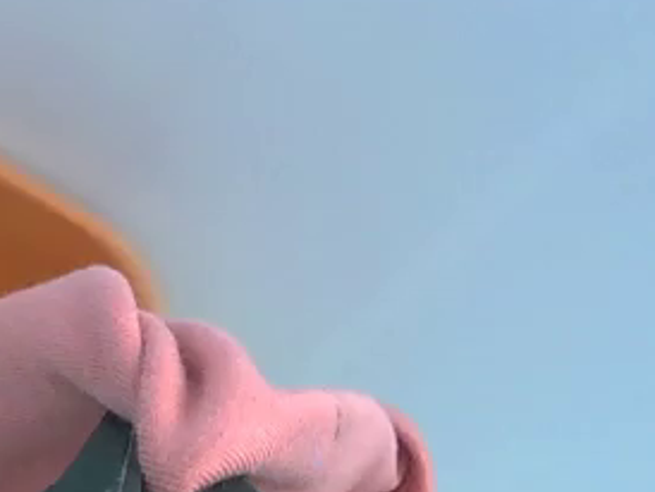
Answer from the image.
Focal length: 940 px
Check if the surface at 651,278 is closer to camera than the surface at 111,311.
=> No.
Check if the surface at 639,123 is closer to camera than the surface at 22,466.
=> No.
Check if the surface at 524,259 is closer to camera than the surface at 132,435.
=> No.
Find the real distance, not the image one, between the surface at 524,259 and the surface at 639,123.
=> 0.092 metres.
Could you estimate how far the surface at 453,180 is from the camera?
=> 0.481 metres.
